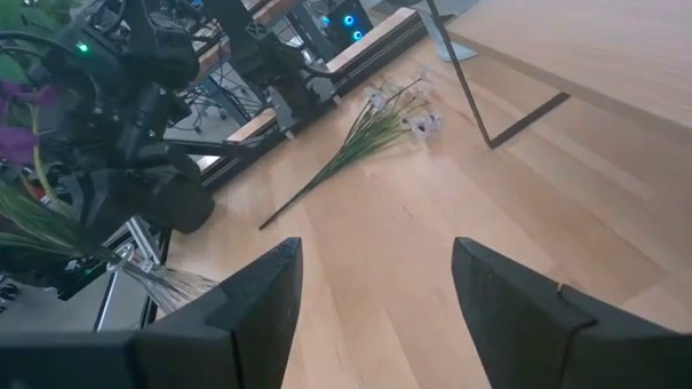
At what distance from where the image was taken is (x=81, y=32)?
1.237 ft

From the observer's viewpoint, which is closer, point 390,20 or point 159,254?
point 159,254

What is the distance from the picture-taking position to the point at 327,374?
328mm

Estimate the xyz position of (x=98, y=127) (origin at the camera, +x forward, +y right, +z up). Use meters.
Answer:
(0.359, -0.243, 0.066)

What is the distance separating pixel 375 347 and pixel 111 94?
1.178ft

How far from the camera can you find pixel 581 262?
27.3 centimetres

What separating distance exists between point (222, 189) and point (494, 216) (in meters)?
0.528

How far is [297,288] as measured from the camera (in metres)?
0.097

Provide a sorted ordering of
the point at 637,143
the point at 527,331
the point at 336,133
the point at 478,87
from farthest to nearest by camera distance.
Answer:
the point at 336,133 → the point at 478,87 → the point at 637,143 → the point at 527,331

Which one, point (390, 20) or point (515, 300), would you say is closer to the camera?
point (515, 300)

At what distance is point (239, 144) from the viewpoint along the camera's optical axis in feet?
2.268

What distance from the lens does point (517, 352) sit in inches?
2.91

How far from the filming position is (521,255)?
303mm

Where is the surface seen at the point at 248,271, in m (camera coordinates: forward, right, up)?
(0.080, -0.021, -0.017)

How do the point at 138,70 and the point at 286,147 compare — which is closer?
the point at 138,70

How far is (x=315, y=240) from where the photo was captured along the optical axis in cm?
45.8

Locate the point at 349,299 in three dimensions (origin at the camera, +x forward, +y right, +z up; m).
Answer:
(0.371, 0.003, -0.105)

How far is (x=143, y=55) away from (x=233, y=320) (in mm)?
444

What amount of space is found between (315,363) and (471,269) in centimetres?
29.2

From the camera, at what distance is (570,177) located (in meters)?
0.324

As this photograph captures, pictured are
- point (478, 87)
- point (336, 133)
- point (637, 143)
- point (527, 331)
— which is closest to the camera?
point (527, 331)

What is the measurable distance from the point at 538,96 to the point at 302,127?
1.320 feet

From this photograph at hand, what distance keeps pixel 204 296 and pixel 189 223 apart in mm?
625
